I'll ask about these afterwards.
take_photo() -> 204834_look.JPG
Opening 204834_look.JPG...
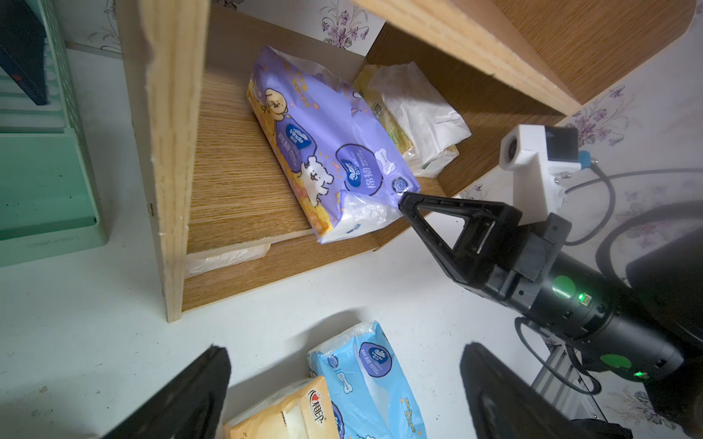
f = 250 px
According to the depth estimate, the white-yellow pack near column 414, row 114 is 9.8 inches from the camera.
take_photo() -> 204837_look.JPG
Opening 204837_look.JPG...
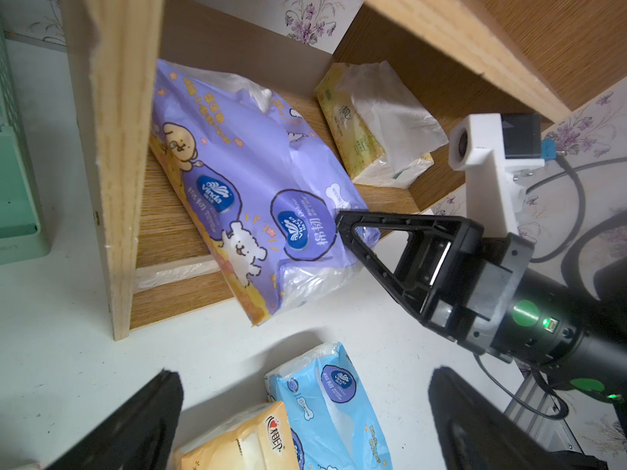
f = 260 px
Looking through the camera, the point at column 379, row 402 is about 15.2 inches away.
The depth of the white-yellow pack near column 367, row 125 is 9.8 inches.
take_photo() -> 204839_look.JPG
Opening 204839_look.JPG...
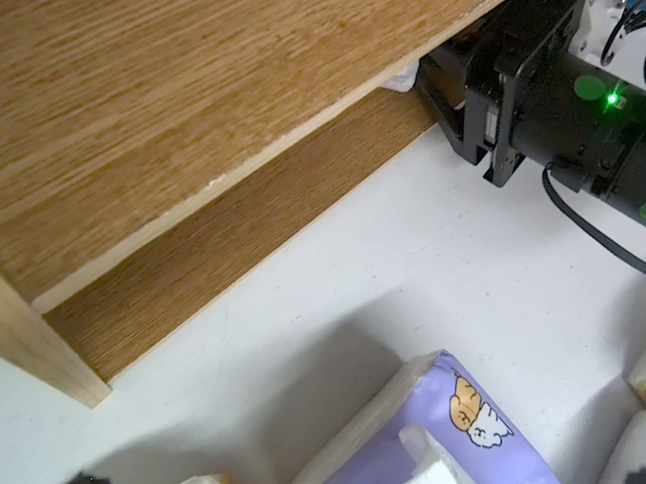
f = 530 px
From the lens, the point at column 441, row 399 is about 10.0 inches away.
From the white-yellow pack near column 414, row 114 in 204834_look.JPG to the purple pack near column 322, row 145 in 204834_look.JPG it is 4.7 inches.
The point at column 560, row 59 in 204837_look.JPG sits 8.7 inches from the camera.
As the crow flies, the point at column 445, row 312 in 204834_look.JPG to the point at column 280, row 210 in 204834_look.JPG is 16.7 inches.
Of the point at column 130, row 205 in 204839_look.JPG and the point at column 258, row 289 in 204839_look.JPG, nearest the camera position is the point at column 130, row 205 in 204839_look.JPG.
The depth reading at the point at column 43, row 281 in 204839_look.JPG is 4.9 inches.
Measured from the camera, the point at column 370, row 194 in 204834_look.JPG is 7.5 inches away.
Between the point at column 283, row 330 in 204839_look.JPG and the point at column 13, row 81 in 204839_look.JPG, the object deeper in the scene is the point at column 283, row 330 in 204839_look.JPG.
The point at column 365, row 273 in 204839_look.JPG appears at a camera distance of 13.0 inches.
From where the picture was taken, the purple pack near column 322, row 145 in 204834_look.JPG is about 7.2 inches away.
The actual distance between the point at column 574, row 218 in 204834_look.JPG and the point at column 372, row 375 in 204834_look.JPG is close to 25.6 inches.
